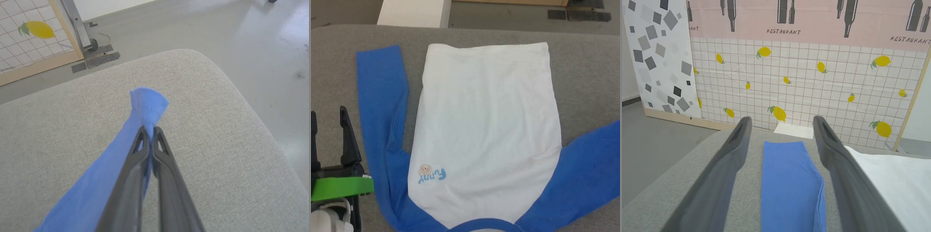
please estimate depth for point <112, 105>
29.0 cm
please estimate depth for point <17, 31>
56.6 cm
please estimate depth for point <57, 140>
26.0 cm
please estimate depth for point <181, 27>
100.8 cm
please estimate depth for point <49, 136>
26.5 cm
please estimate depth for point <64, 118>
28.2 cm
